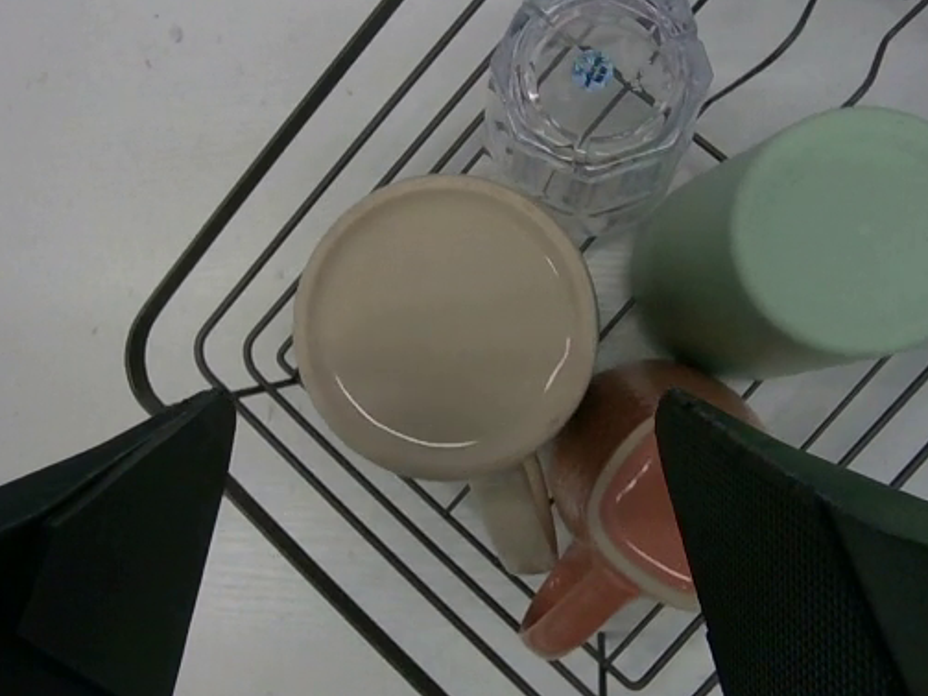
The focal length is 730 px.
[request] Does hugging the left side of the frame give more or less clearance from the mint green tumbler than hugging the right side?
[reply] More.
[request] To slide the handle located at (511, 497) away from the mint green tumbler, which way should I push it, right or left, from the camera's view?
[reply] Left.
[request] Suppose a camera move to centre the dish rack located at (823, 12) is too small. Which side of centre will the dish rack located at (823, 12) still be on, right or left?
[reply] Right.
